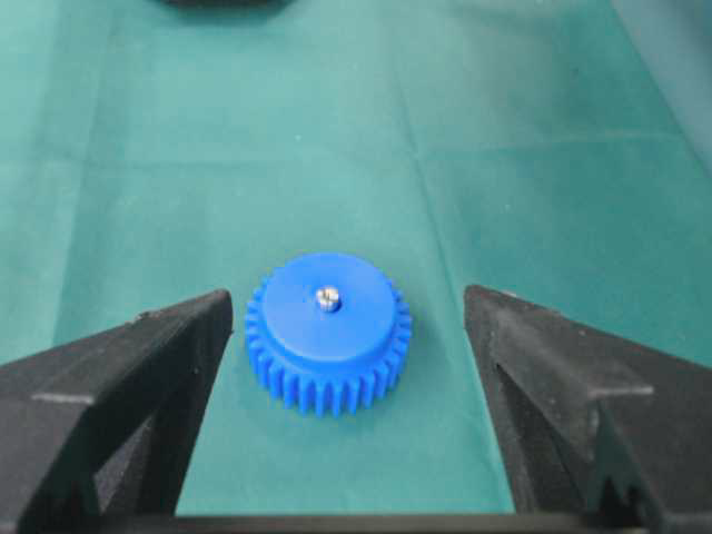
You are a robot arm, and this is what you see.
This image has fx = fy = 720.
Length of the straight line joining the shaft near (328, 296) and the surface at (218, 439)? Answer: 9.7 cm
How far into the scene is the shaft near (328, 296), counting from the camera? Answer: 38.5 cm
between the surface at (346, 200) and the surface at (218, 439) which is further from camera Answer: The surface at (346, 200)
